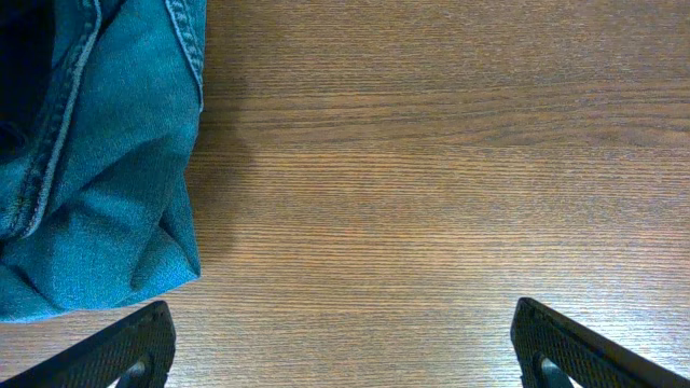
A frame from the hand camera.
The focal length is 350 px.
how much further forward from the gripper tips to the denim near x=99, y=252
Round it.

~6 cm.

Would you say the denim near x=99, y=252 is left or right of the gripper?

Left.

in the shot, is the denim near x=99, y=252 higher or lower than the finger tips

Higher.

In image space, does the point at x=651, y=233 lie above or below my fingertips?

Above.

